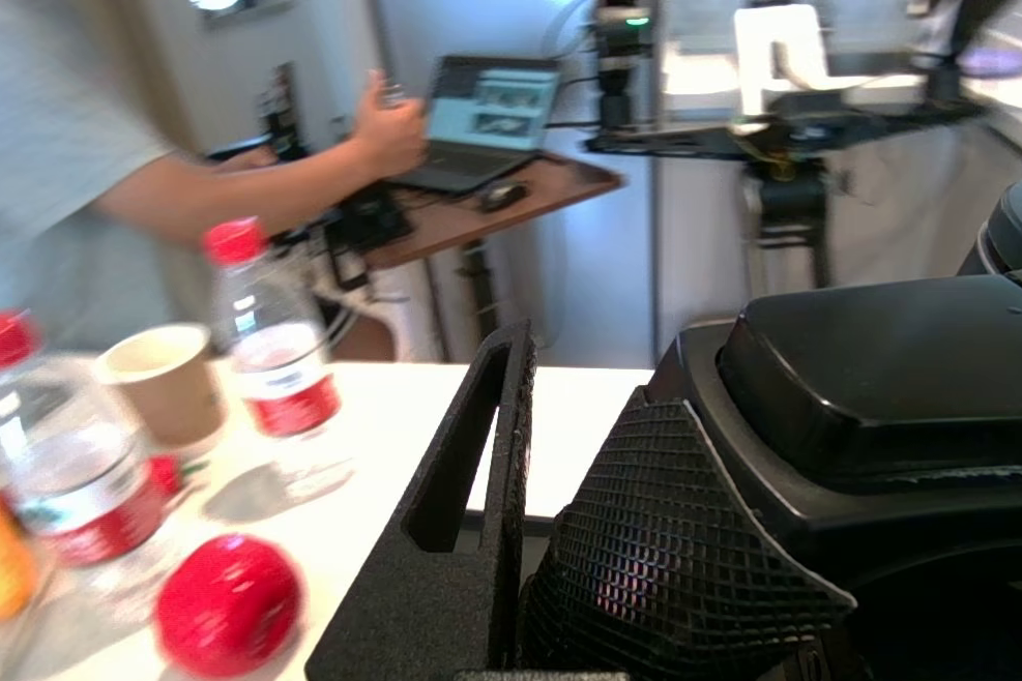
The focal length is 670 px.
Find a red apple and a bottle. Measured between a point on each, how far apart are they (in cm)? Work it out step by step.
Red apple: pixel (228, 601), depth ≈ 37.2 cm
Bottle: pixel (269, 329), depth ≈ 45.4 cm
Offset in the image plane ≈ 15.9 cm
Depth offset = 45.4 - 37.2 = 8.2 cm
Distance = √(offset in the image plane² + depth offset²) = √(15.9² + 8.2²) = 17.9 cm
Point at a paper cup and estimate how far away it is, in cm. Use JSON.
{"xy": [154, 368], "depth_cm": 54.7}
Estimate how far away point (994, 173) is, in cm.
135.2
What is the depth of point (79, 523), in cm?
38.0
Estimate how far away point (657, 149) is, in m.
1.451
